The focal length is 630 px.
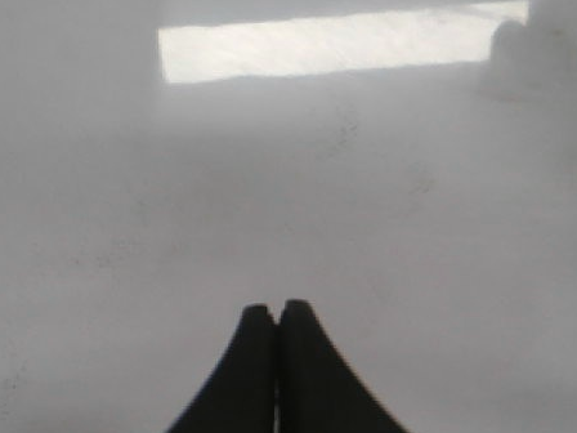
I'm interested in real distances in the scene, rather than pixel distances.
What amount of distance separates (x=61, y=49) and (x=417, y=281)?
0.402 feet

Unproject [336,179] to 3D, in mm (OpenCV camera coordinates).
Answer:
(14, -10, 176)

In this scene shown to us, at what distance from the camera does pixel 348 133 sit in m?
0.177

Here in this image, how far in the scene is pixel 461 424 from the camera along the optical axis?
0.165 m

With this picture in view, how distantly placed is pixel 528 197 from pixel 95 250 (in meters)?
0.119

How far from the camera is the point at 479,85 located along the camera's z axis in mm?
177

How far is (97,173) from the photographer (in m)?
0.179

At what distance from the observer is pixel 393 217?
17.3cm

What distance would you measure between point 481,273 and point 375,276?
0.091 feet

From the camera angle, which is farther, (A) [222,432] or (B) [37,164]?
(B) [37,164]

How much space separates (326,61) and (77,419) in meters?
0.119

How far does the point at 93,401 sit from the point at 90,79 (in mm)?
90

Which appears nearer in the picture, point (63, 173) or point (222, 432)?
point (222, 432)

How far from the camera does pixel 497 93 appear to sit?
176 mm

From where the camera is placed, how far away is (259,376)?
8.8cm

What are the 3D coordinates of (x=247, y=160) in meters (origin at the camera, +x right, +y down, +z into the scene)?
(-0.012, -0.016, 0.178)

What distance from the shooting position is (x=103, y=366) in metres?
0.172

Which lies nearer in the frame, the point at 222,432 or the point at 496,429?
the point at 222,432

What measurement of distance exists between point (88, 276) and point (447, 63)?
4.61 inches

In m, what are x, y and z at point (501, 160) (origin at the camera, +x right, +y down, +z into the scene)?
(0.058, -0.015, 0.174)

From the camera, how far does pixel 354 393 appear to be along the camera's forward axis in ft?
0.277
